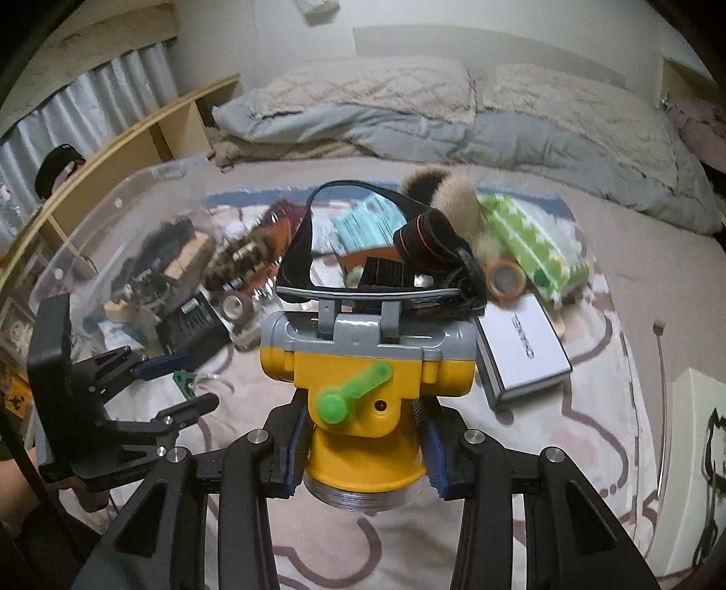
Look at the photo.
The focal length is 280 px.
> i need the depth for the peg @ (183,381)
[a] 290 mm [b] 200 mm
b
> What depth does the camera see point (272,449) at?
[a] 119 mm [b] 73 mm
b
> Which would the camera see as farther away: point (401,81) or point (516,333)?
[a] point (401,81) [b] point (516,333)
a
